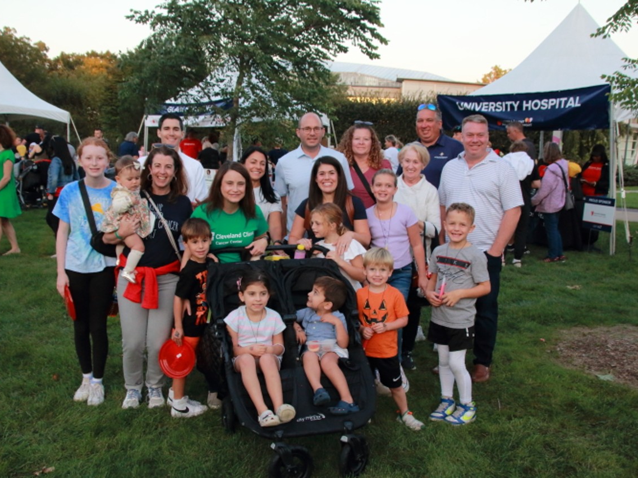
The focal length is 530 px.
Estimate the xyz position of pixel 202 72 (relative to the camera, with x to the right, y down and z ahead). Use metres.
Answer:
(-2.78, -3.99, 12.64)

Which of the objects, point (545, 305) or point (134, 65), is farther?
point (134, 65)

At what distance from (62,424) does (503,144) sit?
2474 centimetres

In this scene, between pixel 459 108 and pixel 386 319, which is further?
pixel 459 108

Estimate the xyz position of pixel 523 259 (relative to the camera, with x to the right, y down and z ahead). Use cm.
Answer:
(343, 35, 901)

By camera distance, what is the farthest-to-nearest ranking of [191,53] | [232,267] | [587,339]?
[191,53]
[587,339]
[232,267]

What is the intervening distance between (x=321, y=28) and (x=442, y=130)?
8.42 m

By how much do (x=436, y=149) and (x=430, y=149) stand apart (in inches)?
2.2

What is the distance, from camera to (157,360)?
3628mm

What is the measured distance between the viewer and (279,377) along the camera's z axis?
305 cm

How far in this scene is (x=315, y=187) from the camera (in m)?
3.94

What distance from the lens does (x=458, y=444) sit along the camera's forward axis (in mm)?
3288

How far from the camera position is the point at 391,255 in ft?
11.9

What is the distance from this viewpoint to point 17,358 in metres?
4.51

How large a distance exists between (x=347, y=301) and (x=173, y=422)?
142cm

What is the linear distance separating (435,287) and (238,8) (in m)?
10.1

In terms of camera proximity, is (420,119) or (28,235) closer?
(420,119)

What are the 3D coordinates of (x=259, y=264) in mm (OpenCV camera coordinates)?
(-396, 168, 3535)

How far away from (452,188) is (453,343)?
1278 millimetres

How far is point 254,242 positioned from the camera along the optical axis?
3.71m

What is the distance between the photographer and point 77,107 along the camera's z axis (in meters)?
35.5

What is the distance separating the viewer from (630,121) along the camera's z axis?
9724 mm

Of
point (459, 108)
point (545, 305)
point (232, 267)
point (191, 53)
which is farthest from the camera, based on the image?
point (191, 53)
